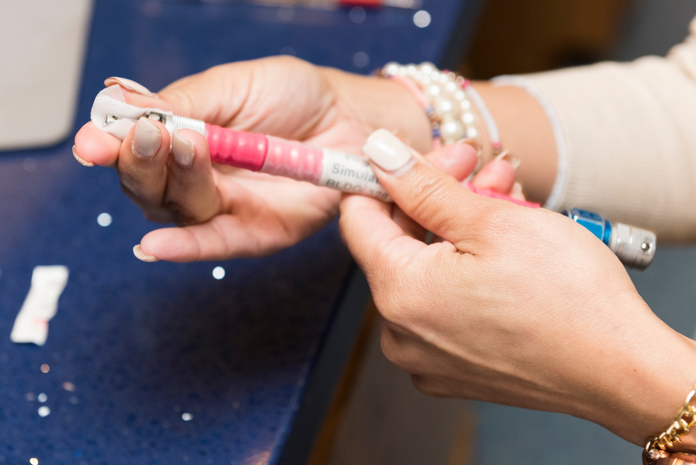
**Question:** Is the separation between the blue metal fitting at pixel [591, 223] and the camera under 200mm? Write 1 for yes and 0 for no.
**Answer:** 0

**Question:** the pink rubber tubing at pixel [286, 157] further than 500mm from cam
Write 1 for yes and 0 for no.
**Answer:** 0

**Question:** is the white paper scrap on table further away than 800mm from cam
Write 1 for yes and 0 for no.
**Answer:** 0

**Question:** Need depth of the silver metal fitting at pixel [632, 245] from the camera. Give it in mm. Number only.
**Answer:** 313

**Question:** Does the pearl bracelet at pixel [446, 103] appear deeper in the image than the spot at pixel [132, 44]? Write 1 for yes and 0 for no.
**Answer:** 0

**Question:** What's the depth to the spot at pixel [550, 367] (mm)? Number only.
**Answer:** 287

